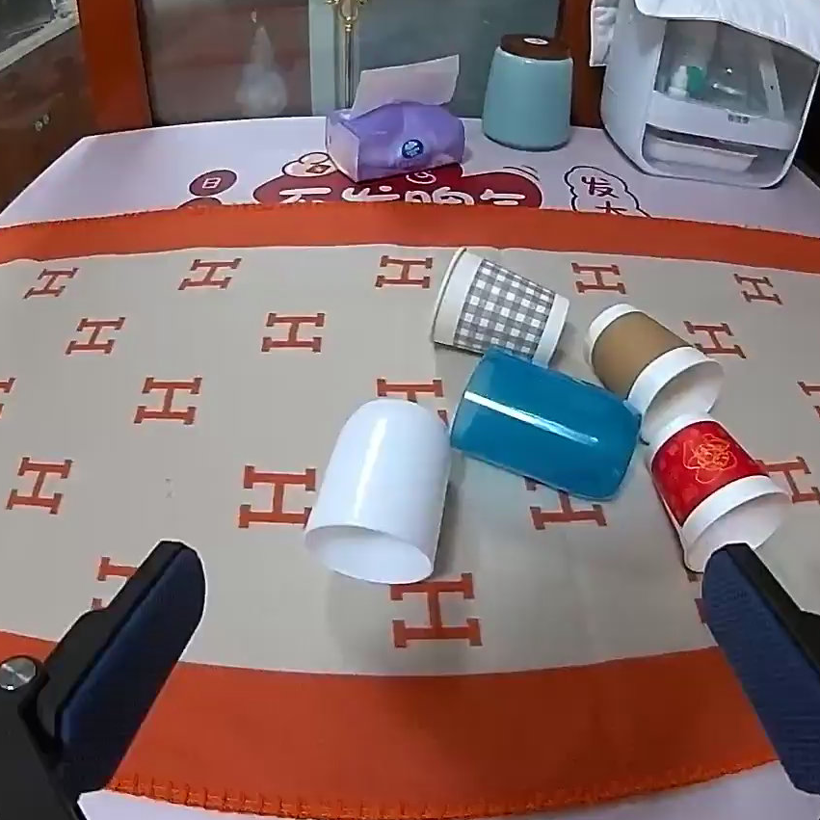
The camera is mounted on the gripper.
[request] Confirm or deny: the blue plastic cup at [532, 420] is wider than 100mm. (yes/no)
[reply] No
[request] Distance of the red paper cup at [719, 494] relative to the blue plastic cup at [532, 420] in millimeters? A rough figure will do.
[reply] 112
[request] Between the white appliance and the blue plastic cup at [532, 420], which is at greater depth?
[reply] white appliance
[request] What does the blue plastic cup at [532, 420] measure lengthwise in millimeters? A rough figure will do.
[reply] 101
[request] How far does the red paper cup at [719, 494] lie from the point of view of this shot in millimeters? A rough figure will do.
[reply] 288
